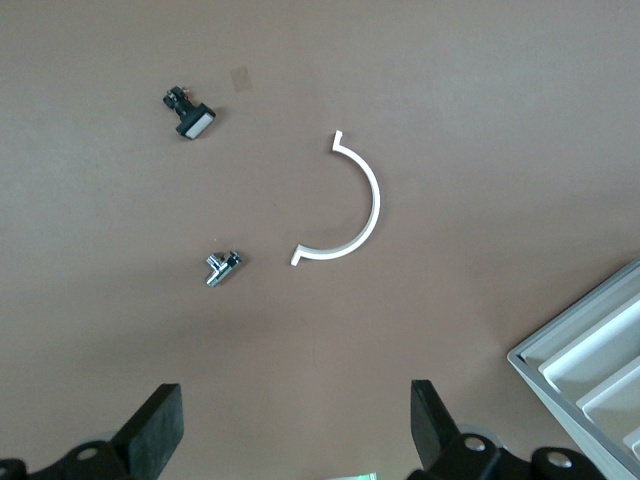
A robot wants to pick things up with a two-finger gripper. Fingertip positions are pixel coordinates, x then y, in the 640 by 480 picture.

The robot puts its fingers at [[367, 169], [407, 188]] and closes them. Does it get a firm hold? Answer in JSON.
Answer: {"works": false, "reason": "finger_hits_object"}

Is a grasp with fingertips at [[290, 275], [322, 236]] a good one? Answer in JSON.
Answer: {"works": true}

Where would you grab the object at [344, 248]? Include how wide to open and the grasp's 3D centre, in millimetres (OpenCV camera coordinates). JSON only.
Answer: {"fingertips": [[361, 215], [381, 222]], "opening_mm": 30, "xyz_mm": [69, -36, 552]}

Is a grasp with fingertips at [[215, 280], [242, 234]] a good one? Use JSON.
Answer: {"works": false, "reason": "finger_hits_object"}

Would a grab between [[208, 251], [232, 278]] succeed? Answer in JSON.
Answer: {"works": true}

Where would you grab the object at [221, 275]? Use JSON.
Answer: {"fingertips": [[206, 250], [234, 278]]}

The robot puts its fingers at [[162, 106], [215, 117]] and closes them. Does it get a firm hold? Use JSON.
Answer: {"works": false, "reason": "slips"}

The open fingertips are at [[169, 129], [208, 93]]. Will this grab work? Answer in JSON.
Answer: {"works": true}

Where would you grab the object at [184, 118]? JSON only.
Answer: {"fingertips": [[170, 129], [203, 94]]}

